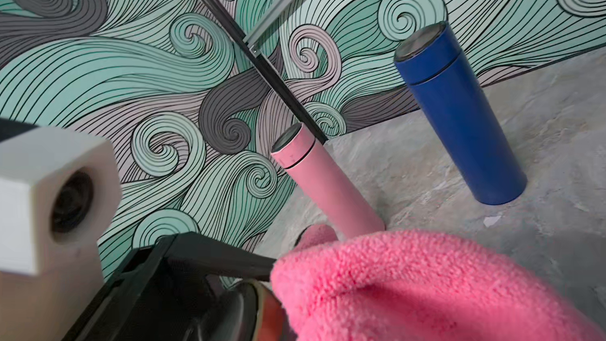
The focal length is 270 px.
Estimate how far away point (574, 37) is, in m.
0.469
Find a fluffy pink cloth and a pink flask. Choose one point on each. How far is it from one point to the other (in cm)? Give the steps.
Fluffy pink cloth: pixel (424, 322), depth ≈ 7.2 cm
Pink flask: pixel (299, 153), depth ≈ 38.5 cm
Gap in the image plane ≈ 6.5 cm
Depth gap = 38.5 - 7.2 = 31.3 cm
Total distance = sqrt(gap in the image plane^2 + depth gap^2) = sqrt(6.5^2 + 31.3^2) = 32.0 cm
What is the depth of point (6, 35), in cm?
54.3
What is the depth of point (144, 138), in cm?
67.5
